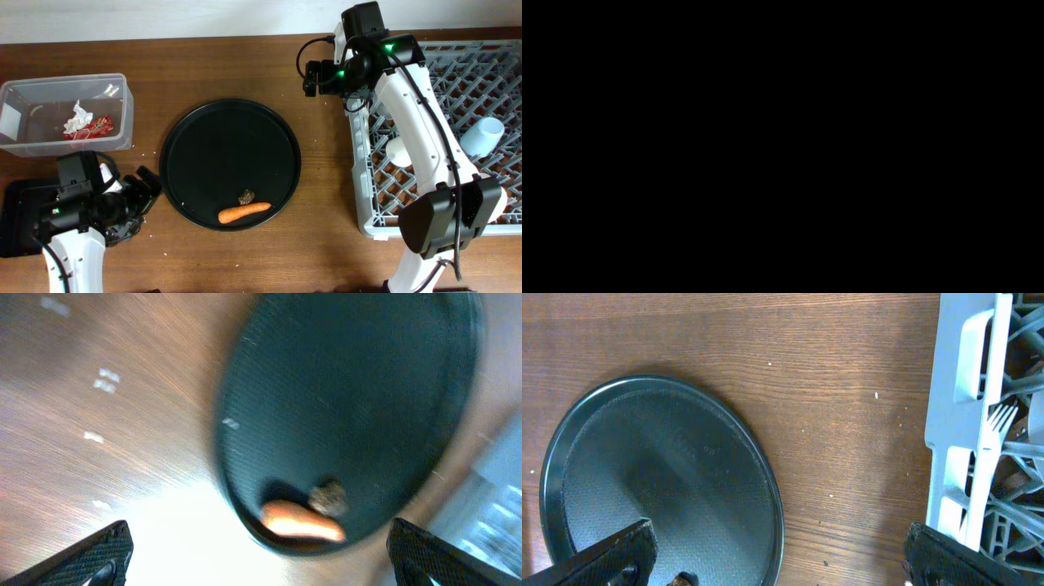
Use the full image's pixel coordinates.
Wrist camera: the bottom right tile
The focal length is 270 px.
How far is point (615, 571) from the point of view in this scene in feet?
0.241

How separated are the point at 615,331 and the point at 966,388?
1.364 feet

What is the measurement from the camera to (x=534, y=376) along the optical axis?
1.320ft

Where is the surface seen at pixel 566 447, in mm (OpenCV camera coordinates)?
(-308, 14, 377)

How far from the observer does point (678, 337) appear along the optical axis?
335 millimetres

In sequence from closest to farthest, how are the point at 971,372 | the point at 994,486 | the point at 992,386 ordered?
the point at 992,386 → the point at 971,372 → the point at 994,486

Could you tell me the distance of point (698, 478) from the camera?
1.086ft

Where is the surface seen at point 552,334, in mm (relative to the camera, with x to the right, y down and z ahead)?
(-339, -156, 390)

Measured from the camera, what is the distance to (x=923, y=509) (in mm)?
269

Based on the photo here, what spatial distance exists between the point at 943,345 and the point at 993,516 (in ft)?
0.533

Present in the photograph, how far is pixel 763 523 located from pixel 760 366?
0.184 metres

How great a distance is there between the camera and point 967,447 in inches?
7.00

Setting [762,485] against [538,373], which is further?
[538,373]

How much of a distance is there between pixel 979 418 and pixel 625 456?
0.389 metres

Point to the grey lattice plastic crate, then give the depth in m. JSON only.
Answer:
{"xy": [966, 415], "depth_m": 0.184}

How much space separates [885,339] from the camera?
0.892ft

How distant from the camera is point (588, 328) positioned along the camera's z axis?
1.222 feet
